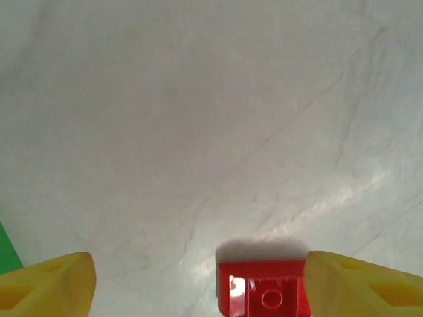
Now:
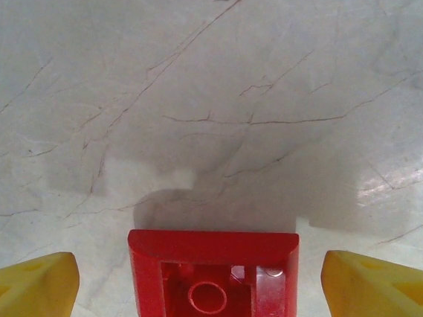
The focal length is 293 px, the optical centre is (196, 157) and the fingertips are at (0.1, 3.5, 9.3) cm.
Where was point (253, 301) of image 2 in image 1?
[298, 298]
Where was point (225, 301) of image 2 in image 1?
[282, 300]
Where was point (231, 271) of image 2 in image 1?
[285, 282]
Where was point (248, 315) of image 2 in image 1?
[295, 306]
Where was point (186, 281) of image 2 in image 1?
[259, 291]
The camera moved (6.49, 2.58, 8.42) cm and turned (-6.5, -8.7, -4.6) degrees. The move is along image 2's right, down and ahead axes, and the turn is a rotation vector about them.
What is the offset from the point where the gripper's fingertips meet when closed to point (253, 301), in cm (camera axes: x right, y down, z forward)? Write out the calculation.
Match in image 1: (298, 298)
Lens distortion: small
With the camera's turn undone = (298, 298) rotated by (6.5, 8.7, 4.6) degrees = (334, 276)
Shift in x = 334 - 253 = 81 px
Pixels from centre = 334 - 196 = 138 px
Depth = (focal length × move right - pixels from centre × move ahead) / shift = (293 × 6.49 - 138 × 8.42) / 81 = (1901.57 - 1161.96) / 81 = 739.61 / 81 = 9.1 cm
Right of the camera = (x - centre x) × depth / focal length = (253 - 196) × 9.1 / 293 = 1.8 cm
Down from the camera = (y - centre y) × depth / focal length = (301 - 157) × 9.1 / 293 = 4.5 cm
Offset = (right, down, depth) - fingertips = (1.8, 4.5, 9.1) - (0.1, 3.5, 9.3) = (1.7, 1.0, -0.2) cm
Is that point where the fingertips would close? yes
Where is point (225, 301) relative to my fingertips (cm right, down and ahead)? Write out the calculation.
Match in image 1: (282, 300)
Lens distortion: small
With the camera's turn undone = (282, 300) rotated by (6.5, 8.7, 4.6) degrees = (316, 275)
Shift in x = 316 - 225 = 91 px
Pixels from centre = 316 - 196 = 120 px
Depth = (focal length × move right - pixels from centre × move ahead) / shift = (293 × 6.49 - 120 × 8.42) / 91 = (1901.57 - 1010.4) / 91 = 891.17 / 91 = 9.8 cm
Right of the camera = (x - centre x) × depth / focal length = (225 - 196) × 9.8 / 293 = 1.0 cm
Down from the camera = (y - centre y) × depth / focal length = (301 - 157) × 9.8 / 293 = 4.8 cm
Offset = (right, down, depth) - fingertips = (1.0, 4.8, 9.8) - (0.1, 3.5, 9.3) = (0.9, 1.3, 0.5) cm
Is that point where the fingertips would close? maybe
